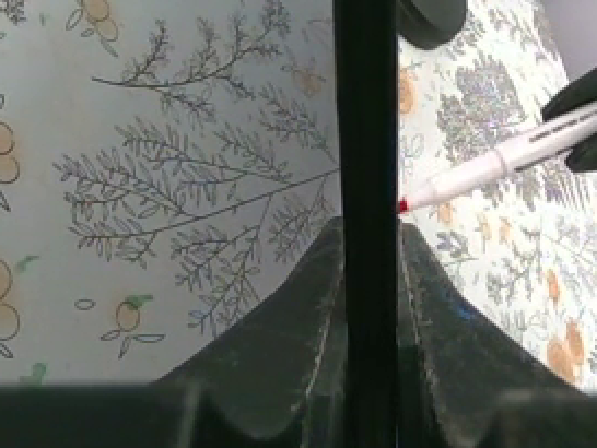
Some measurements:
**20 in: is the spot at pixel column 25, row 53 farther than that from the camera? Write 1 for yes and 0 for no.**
0

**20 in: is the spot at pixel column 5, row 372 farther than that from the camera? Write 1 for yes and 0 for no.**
0

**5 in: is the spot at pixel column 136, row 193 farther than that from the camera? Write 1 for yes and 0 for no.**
1

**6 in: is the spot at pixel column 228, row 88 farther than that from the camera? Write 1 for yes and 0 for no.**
1

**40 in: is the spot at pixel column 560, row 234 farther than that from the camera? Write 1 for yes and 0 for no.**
0

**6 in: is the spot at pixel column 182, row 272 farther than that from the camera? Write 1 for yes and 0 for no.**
1

